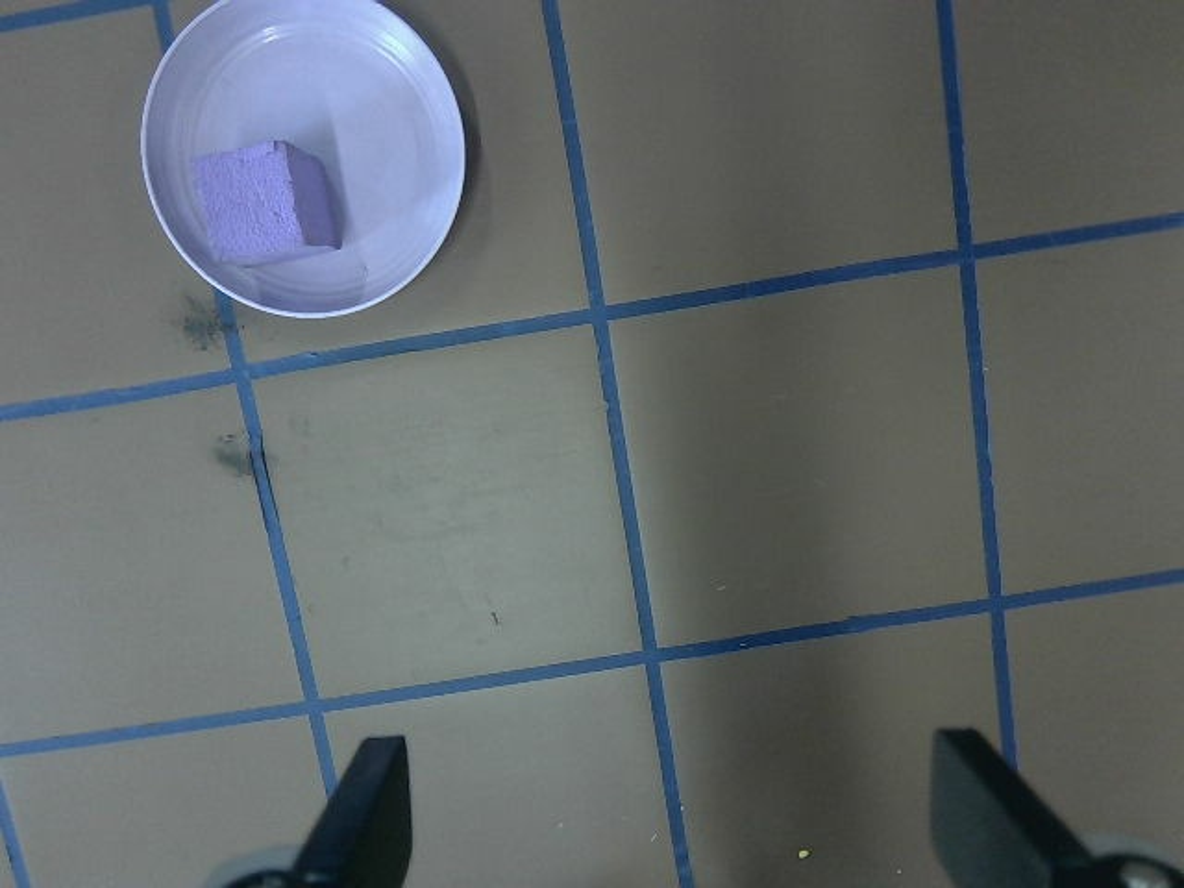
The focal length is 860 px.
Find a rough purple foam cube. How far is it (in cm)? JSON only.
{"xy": [261, 193], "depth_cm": 48.7}
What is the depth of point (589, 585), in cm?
58.9
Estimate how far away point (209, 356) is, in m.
0.567
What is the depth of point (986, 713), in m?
0.601
